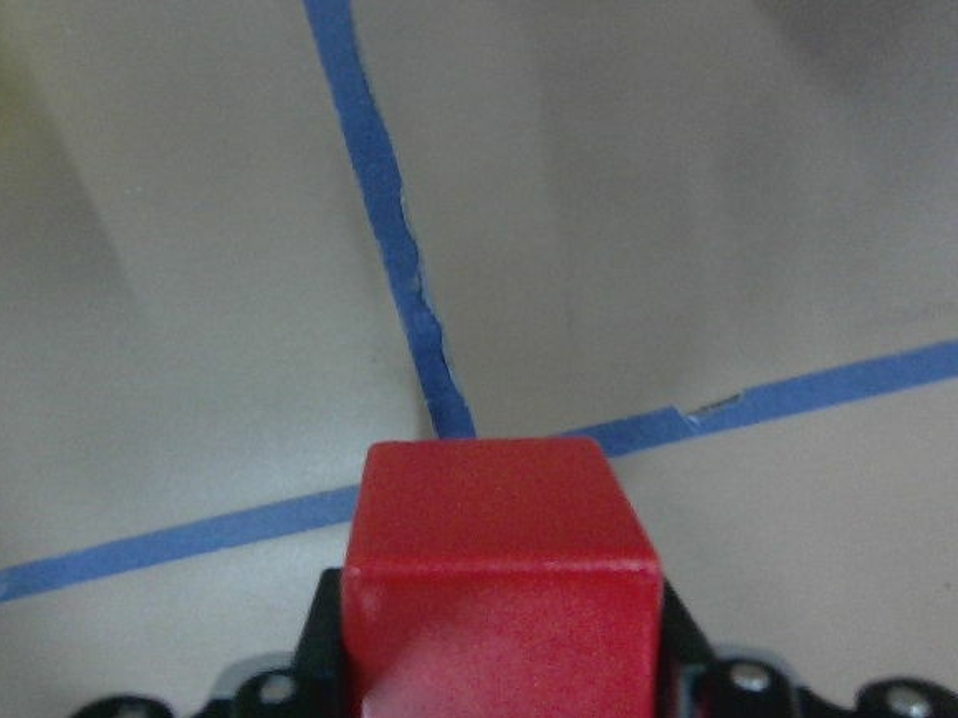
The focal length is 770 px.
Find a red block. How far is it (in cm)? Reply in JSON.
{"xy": [503, 586], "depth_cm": 11.8}
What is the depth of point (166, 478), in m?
0.203
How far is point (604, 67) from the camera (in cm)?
16.6
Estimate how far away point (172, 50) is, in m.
0.170
